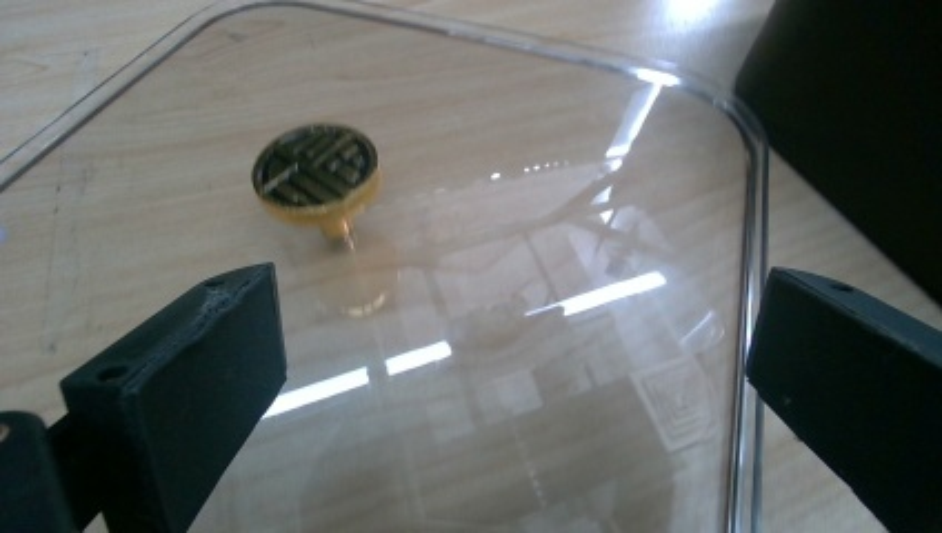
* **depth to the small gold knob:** 12 centimeters
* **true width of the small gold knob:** 3 centimeters
